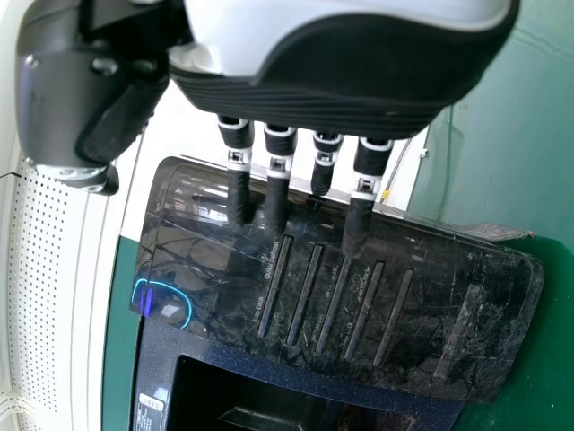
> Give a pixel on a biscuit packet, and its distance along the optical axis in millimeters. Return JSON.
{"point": null, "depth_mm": null}
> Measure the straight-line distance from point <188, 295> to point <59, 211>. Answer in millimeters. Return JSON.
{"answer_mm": 613}
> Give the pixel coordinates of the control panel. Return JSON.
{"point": [359, 296]}
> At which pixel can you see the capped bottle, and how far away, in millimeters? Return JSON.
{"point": null, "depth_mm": null}
